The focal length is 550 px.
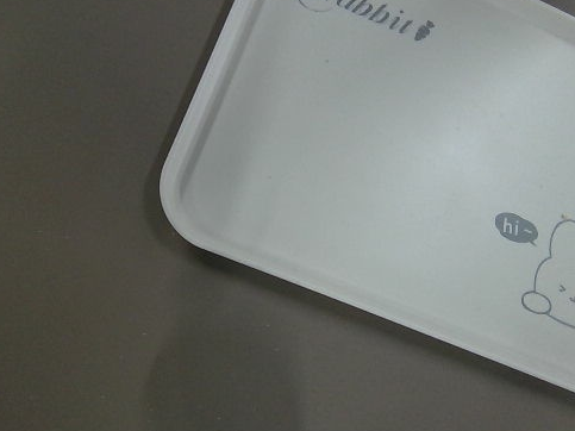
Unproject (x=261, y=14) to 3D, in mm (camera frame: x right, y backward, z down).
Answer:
(-15, -323, -118)

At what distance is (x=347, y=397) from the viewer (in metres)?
0.300

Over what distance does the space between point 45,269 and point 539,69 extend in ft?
1.042

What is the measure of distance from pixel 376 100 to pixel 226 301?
0.147 m

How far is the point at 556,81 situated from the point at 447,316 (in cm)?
16.9

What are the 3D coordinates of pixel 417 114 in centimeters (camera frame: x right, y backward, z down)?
(7.8, -33.4, -6.0)

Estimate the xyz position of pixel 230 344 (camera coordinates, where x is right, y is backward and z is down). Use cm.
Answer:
(-3.0, -29.2, 6.8)

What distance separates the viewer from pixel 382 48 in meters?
0.336

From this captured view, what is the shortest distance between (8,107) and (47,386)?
0.476ft

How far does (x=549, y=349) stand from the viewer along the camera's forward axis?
0.327m

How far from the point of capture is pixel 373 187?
12.63 inches

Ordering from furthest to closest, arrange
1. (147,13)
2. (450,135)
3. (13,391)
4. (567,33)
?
1. (567,33)
2. (450,135)
3. (147,13)
4. (13,391)

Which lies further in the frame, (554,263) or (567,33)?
(567,33)

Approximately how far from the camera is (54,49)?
0.297 m

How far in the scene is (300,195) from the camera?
1.021 feet

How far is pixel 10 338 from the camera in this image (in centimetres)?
27.1

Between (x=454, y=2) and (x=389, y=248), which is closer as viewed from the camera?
(x=389, y=248)

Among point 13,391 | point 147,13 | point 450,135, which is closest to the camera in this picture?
point 13,391

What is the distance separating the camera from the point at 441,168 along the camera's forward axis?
33.1 cm

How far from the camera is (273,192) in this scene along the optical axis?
30.8 cm

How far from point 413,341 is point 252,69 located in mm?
179

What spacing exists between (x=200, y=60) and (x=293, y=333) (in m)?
0.162
